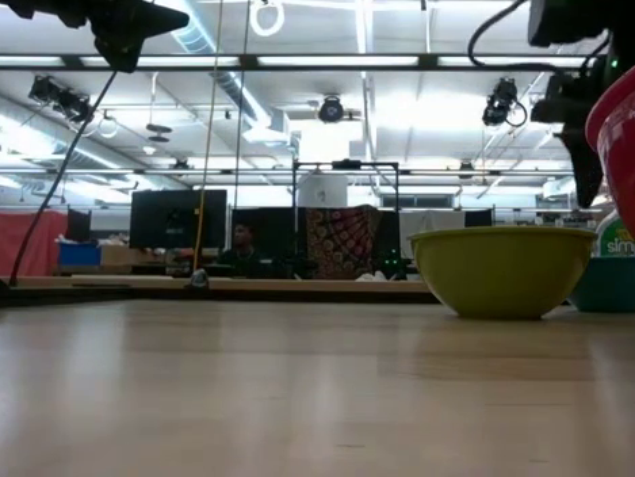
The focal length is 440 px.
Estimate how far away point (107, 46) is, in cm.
45.1
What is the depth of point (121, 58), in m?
0.449
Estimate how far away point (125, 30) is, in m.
0.415
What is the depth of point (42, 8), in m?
0.388
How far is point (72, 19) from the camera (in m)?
0.399
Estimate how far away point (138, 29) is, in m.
0.415
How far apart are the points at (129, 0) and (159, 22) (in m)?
0.040
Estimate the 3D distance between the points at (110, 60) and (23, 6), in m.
0.078
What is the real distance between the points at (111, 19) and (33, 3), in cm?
6.0
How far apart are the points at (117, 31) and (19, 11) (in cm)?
8.0
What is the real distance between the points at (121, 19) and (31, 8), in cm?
7.0
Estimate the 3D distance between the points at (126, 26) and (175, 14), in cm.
4.7
